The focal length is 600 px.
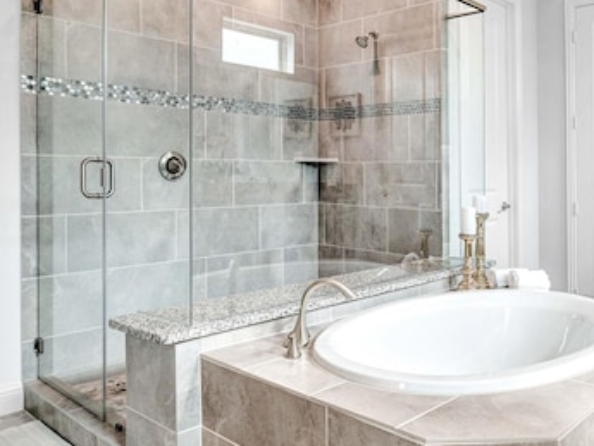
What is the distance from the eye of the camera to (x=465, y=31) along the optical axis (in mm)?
3108

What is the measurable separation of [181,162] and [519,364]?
1484 mm

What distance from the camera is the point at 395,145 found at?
2826mm

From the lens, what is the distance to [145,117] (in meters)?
2.52

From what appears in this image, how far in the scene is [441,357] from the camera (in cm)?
216

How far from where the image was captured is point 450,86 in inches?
119

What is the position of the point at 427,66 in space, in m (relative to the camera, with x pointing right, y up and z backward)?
(0.66, 0.79, -2.91)

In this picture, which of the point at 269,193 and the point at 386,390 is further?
the point at 269,193

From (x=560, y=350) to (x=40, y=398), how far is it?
6.67ft

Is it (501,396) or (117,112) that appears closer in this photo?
(501,396)

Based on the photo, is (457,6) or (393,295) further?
(457,6)

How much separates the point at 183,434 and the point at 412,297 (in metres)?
1.13

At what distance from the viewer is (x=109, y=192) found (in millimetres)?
2609

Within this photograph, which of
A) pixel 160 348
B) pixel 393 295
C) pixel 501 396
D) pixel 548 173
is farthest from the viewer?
pixel 548 173

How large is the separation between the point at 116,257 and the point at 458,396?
65.5 inches

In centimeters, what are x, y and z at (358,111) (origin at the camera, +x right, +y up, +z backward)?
(29, 52, -273)

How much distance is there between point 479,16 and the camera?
318cm

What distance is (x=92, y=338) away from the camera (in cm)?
256

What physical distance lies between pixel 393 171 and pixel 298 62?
0.69m

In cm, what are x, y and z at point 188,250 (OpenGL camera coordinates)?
(-37, -9, -214)

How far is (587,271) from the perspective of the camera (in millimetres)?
3669

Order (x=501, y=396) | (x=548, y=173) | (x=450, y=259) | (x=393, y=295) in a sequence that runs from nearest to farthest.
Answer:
1. (x=501, y=396)
2. (x=393, y=295)
3. (x=450, y=259)
4. (x=548, y=173)

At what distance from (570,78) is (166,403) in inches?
125
